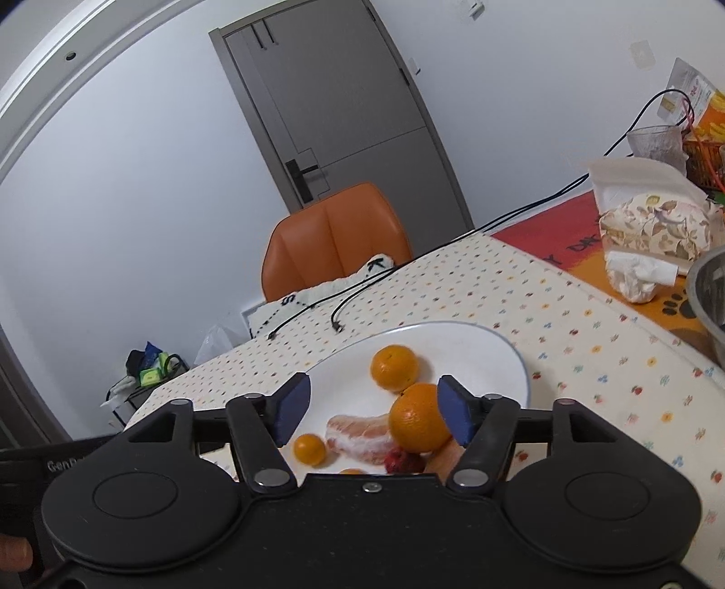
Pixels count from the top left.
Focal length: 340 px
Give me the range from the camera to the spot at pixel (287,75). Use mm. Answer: The camera is 1424 millimeters from the spot at pixel (287,75).
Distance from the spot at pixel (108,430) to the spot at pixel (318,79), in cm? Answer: Roughly 278.3 centimeters.
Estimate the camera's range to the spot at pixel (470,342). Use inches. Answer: Close to 9.7 inches.
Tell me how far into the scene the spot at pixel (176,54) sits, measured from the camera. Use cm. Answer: That's 126.1 centimeters.
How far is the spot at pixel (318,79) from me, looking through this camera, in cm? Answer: About 145.5 centimeters from the camera.
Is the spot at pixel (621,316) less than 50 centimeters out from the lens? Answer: Yes
